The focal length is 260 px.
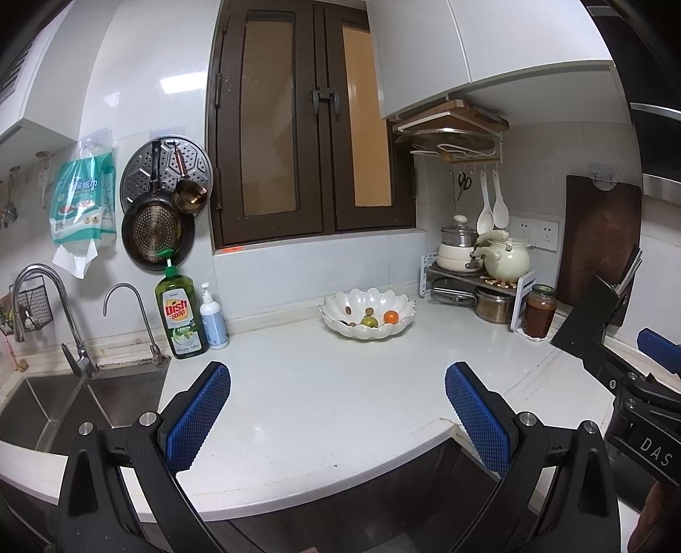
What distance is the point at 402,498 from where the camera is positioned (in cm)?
43.0

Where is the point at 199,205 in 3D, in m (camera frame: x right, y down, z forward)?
(-0.361, -0.217, 0.590)

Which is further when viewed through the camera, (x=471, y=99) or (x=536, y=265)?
(x=536, y=265)

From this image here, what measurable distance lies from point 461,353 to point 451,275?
306 millimetres

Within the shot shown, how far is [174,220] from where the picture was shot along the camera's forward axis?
579mm

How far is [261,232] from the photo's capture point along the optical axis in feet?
2.621

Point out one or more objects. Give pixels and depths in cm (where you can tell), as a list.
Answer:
- green fruit [368,321]
- white scalloped bowl [400,304]: 81.2 cm
- dish soap bottle [181,315]: 59.4 cm
- sink [51,409]

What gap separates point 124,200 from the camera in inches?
20.75

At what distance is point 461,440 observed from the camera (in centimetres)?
36.9

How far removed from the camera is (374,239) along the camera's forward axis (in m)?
0.892

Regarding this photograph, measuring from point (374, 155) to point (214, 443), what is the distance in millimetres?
996

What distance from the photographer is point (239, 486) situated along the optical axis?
0.940 ft

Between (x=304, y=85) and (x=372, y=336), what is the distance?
2.788 feet

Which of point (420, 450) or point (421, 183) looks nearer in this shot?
point (420, 450)

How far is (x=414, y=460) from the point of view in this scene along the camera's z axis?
37.7 centimetres

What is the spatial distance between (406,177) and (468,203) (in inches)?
10.78

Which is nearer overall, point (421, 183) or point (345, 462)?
point (345, 462)

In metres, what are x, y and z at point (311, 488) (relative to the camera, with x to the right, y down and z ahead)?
(-0.038, 0.284, 0.293)
